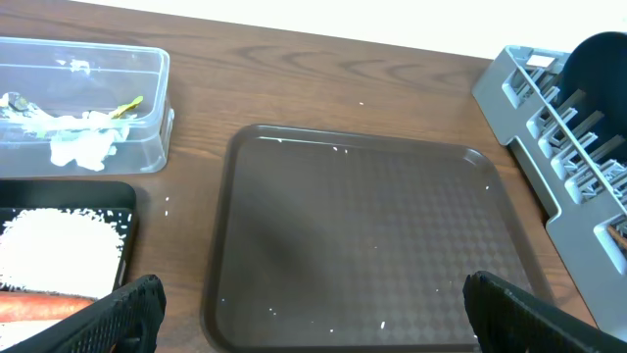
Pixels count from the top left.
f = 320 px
Must the jaws be moved left so they line up with the carrot at (24, 307)?
=> yes
In the hand cam, gripper up or down to aim squarely at the carrot at (24, 307)? Tell me briefly.
=> Down, in the image.
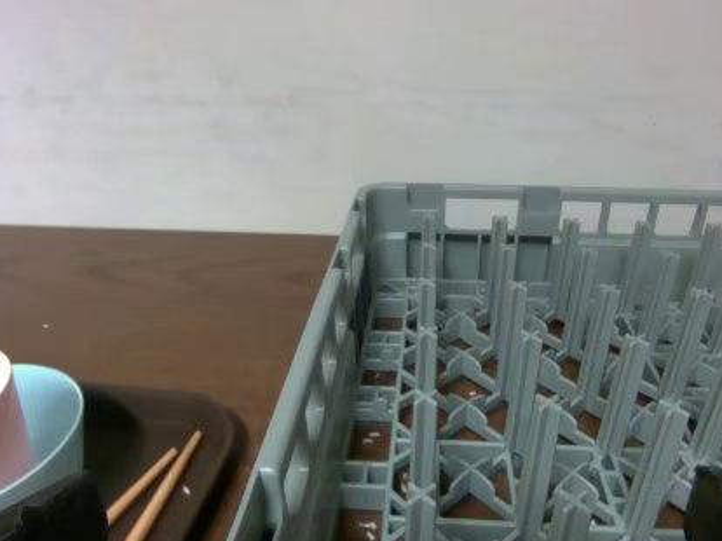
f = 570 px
Must the jaws be moved left so they line up with the light-blue cup?
=> yes
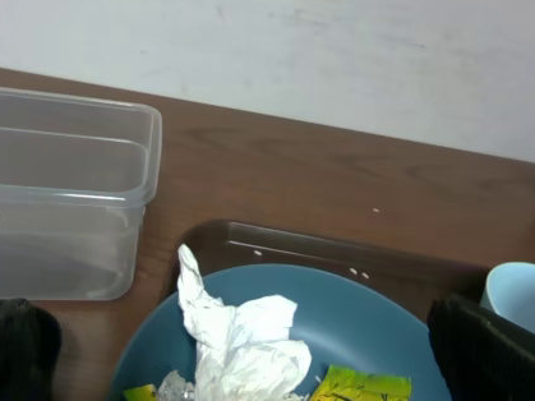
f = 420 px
Must the jaws be moved left so they line up with the light-blue bowl at (529, 287)?
=> no
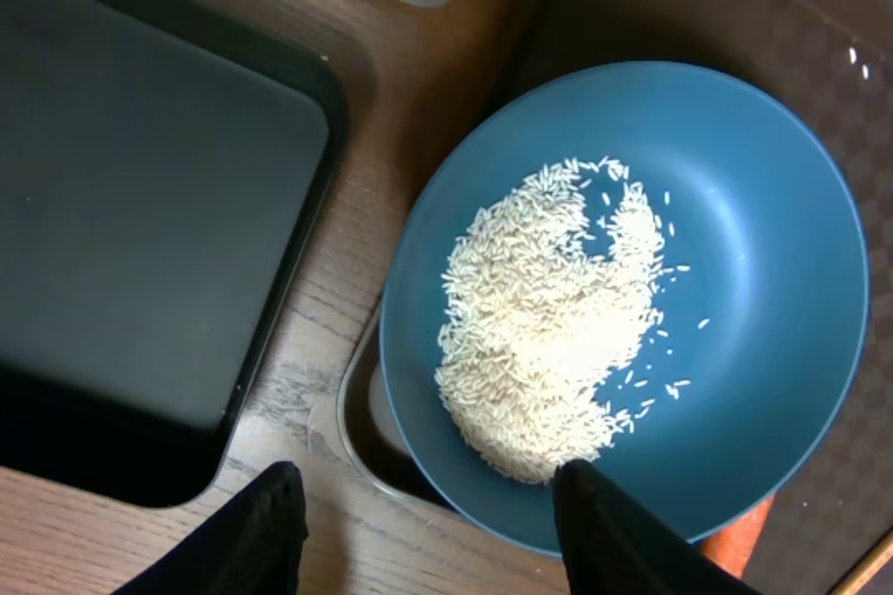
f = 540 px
Must the jaws be moved left so they line up with the rice at (549, 313)?
=> no
